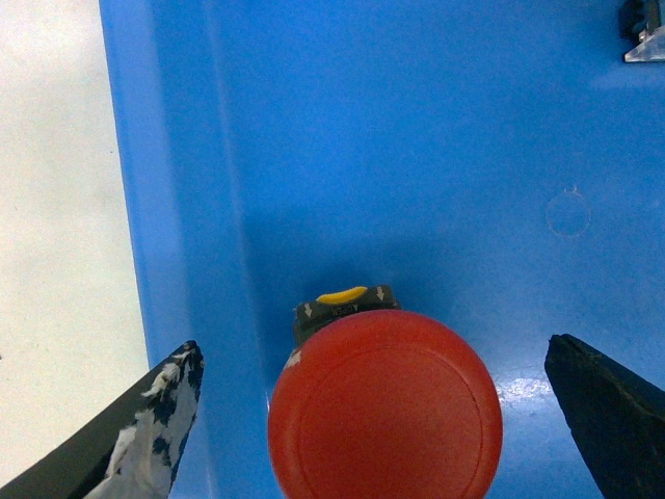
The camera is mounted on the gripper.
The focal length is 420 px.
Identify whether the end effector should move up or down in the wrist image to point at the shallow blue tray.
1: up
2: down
1: up
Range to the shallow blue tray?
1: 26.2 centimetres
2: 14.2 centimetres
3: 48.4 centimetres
2: 14.2 centimetres
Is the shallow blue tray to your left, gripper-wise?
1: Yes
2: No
2: No
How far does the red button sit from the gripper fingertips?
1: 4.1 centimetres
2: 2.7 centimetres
2: 2.7 centimetres
